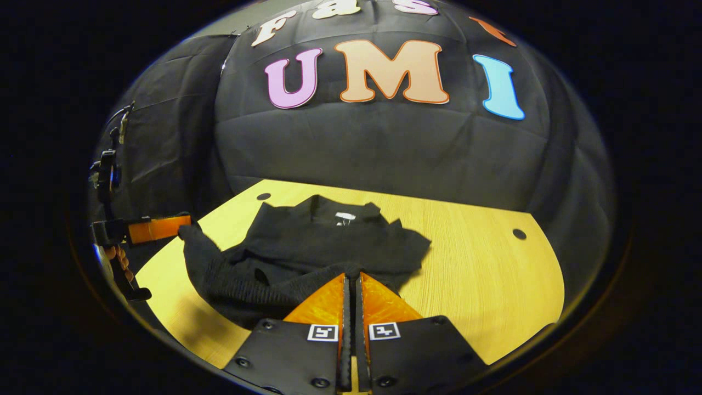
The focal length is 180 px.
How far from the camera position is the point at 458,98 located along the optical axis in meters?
0.362

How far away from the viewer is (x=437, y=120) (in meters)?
0.427

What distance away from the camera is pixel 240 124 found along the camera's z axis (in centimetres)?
65.9

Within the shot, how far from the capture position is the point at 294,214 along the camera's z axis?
0.425 meters

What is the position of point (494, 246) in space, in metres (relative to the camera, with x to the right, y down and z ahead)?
(0.334, 0.082, 0.300)

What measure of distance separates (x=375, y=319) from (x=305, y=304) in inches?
1.68

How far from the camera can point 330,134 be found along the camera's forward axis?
561mm

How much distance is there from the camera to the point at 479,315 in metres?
0.177

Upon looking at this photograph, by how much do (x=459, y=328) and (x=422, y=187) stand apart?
485 mm

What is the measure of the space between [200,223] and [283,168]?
1.350ft

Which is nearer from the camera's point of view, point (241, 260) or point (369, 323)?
point (369, 323)

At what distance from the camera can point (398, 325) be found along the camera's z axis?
6.7 cm

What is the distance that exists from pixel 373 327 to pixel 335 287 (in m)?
0.056

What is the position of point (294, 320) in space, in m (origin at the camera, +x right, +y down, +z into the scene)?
(-0.027, 0.063, 0.076)

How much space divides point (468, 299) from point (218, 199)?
1229 mm

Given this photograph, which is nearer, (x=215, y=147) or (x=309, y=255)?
(x=309, y=255)

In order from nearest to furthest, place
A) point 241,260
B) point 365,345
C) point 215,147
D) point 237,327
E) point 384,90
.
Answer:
point 365,345, point 237,327, point 241,260, point 384,90, point 215,147

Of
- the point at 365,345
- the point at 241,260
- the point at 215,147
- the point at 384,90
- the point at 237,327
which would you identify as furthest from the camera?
the point at 215,147

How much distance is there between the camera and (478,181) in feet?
1.541

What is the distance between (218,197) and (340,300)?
1.134 metres

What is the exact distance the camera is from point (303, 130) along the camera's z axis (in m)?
0.580

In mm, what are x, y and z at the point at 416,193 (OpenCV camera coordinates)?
(233, -78, 568)

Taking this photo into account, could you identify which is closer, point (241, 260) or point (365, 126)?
point (241, 260)
